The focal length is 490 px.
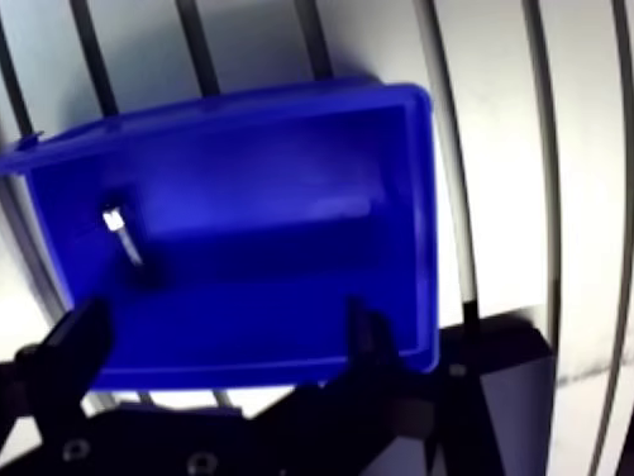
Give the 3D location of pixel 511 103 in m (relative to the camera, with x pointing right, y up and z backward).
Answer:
(0.089, 0.062, -0.204)

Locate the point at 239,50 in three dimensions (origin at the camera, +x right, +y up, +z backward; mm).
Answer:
(-33, 81, -197)

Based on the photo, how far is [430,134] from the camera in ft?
0.451

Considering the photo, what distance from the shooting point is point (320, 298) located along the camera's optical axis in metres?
0.216

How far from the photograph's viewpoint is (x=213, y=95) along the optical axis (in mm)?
209

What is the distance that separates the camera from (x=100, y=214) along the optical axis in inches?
8.65

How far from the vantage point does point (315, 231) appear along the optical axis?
0.227 meters

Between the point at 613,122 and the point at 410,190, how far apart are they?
0.137 metres

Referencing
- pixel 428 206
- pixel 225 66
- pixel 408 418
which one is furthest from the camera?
pixel 225 66

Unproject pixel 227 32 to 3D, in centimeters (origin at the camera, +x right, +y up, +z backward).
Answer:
(-3.8, 8.9, -19.4)

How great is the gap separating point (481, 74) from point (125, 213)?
0.588ft

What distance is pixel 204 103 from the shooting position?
18.1 centimetres

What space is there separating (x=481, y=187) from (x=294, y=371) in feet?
0.400

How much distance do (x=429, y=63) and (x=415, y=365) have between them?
5.09 inches

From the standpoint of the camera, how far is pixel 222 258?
0.233 meters

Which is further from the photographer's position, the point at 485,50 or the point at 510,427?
the point at 510,427

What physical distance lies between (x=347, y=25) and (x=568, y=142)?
0.391 ft

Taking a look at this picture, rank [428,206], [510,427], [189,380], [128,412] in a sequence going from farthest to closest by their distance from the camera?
1. [510,427]
2. [189,380]
3. [428,206]
4. [128,412]

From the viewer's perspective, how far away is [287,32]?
19.4 centimetres

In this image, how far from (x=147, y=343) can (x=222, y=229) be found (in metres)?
0.064

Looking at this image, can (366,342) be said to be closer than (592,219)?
Yes

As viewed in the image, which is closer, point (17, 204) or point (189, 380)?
point (189, 380)

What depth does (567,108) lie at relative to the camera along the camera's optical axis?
0.669 ft
